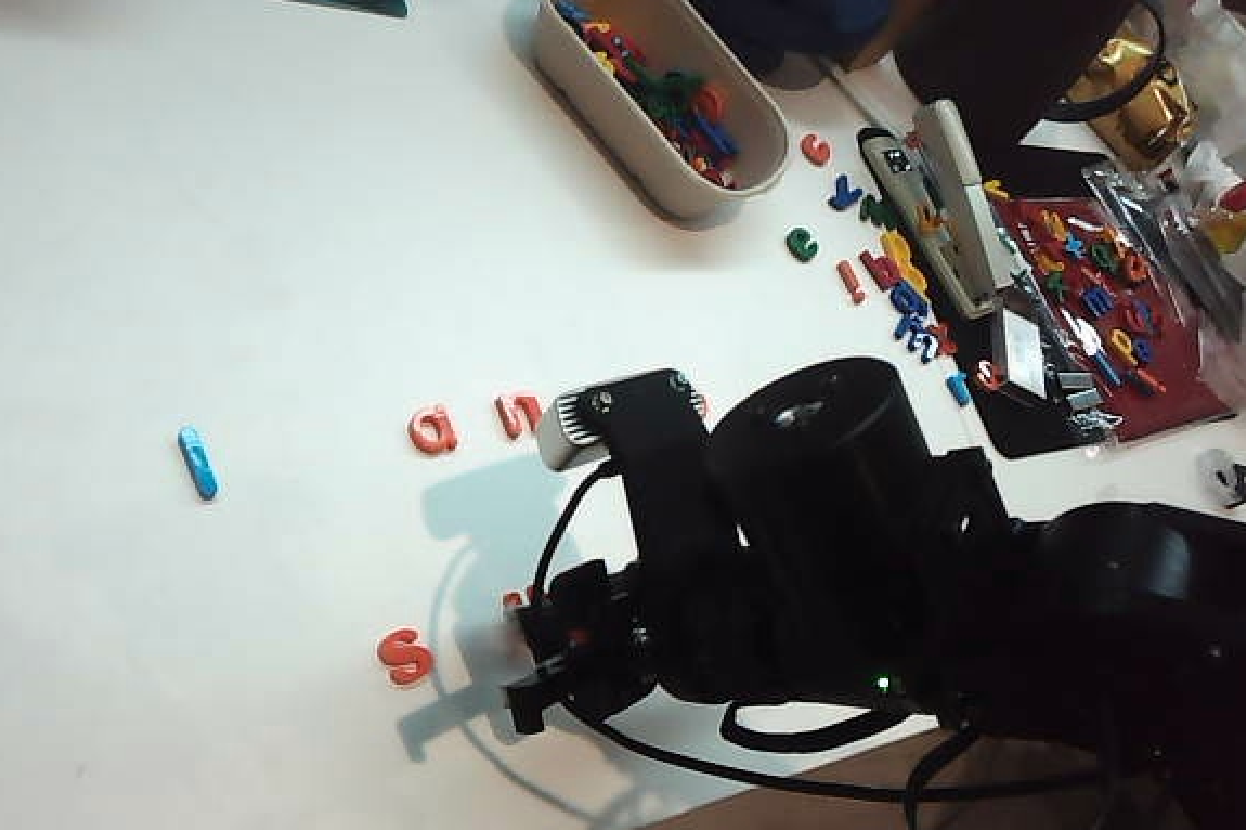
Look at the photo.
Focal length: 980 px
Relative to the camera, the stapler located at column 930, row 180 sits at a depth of 75.3 cm.
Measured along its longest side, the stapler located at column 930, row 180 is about 13.9 cm.
